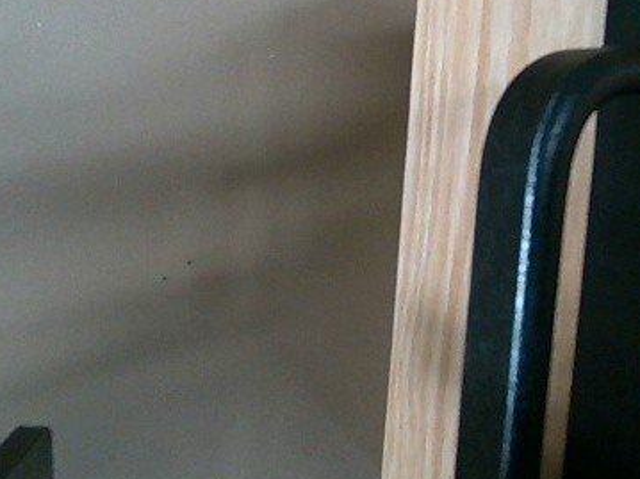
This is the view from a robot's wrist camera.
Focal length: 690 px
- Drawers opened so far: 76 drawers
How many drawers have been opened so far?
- 76 drawers.
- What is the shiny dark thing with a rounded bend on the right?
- A black bar handle.
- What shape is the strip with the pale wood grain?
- Long, straight and narrow.
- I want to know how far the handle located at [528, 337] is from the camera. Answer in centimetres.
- I'd say 10.1 centimeters.
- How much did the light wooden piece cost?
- I can't tell its price from the photo.
